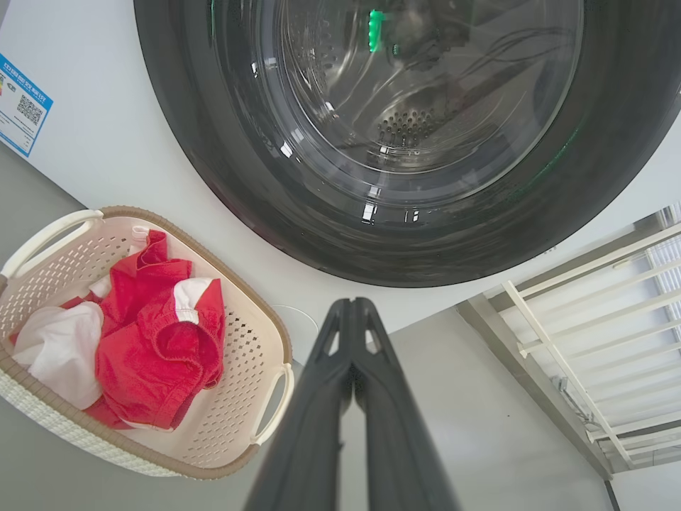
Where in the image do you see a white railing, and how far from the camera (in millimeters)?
(618, 320), 1507 millimeters

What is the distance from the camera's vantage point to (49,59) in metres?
0.38

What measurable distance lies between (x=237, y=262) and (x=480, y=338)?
4.666 ft

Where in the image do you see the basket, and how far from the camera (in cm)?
[242, 355], 53.8 cm

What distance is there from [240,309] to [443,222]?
31.2 centimetres

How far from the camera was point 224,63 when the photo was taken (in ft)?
1.19

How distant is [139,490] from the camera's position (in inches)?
15.95

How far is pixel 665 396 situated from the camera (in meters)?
1.65

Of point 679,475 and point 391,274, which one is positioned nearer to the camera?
point 391,274

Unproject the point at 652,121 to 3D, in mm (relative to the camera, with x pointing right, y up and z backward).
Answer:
(288, 125, -293)

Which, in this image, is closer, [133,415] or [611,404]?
[133,415]

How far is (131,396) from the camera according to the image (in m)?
0.38

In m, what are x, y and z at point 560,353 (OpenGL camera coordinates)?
(1.136, -0.505, -1.668)

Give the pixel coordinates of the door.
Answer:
(420, 106)

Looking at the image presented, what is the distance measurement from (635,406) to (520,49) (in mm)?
2294

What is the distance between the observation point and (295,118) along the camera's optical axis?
0.41 meters

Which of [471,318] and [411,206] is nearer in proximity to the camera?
[411,206]

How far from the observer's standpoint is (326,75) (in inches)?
15.34

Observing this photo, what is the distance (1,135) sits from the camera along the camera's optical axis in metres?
0.44

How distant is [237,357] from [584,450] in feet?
7.70
